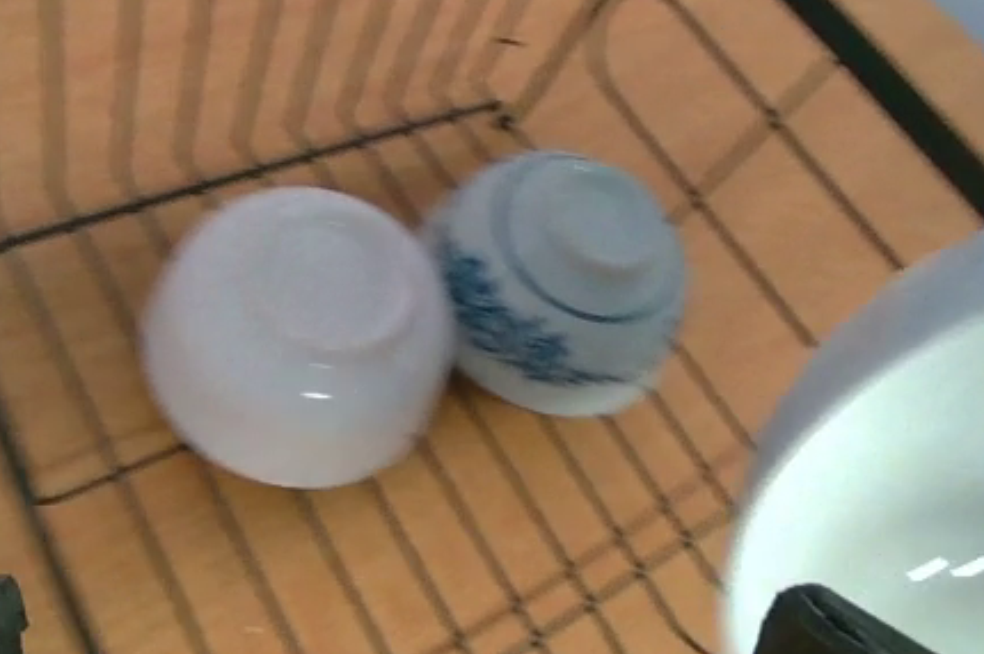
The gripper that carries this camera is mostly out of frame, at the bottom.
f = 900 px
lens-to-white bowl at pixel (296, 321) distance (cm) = 28
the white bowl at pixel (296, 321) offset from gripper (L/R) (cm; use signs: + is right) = -3
